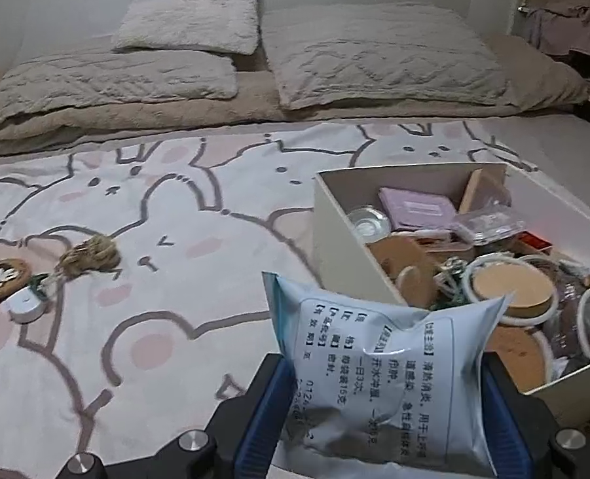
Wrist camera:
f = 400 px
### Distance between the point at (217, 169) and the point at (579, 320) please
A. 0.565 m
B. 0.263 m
A.

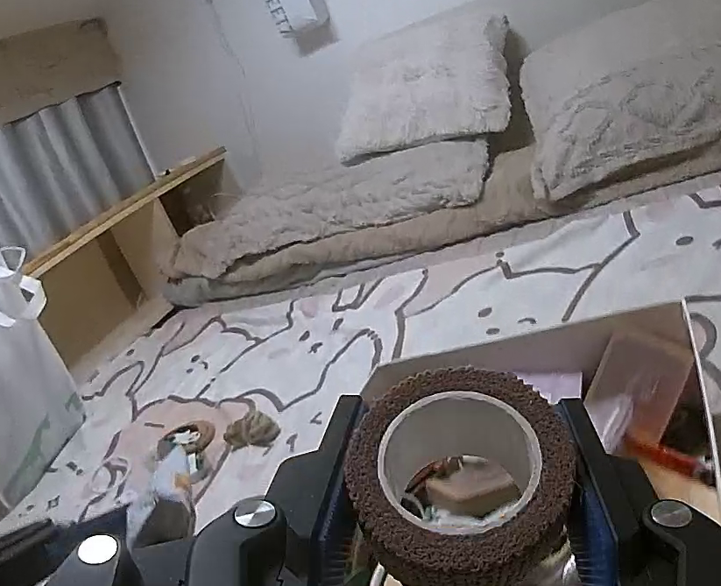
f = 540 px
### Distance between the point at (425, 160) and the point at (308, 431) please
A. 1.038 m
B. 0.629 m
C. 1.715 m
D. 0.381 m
B.

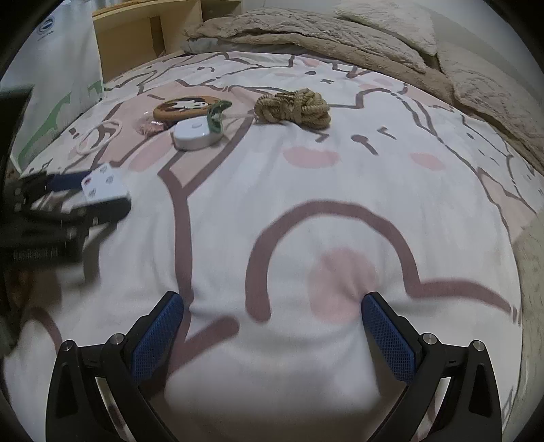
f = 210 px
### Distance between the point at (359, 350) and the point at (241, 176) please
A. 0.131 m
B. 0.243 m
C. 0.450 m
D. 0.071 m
A.

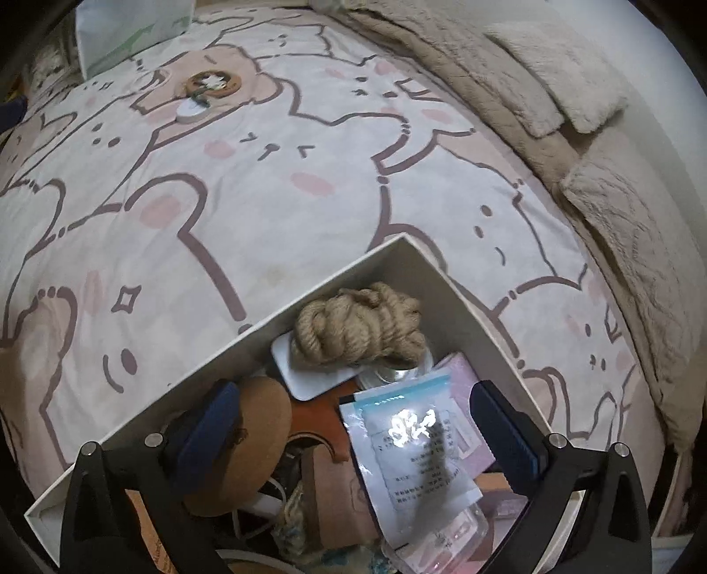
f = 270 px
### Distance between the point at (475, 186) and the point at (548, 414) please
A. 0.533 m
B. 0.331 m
B.

